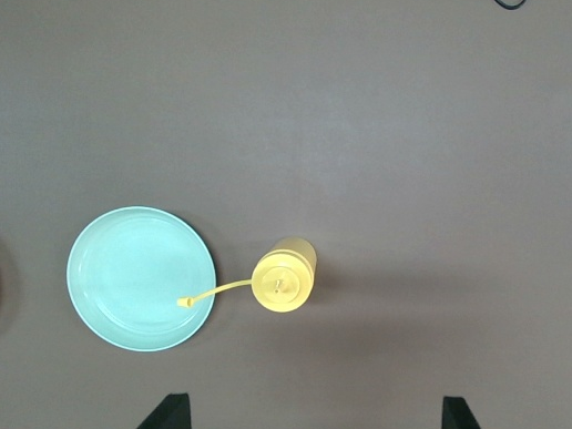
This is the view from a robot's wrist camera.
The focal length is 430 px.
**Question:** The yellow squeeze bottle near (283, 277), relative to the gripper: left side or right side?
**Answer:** left

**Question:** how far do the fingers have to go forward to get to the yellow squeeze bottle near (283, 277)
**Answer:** about 26.8 centimetres

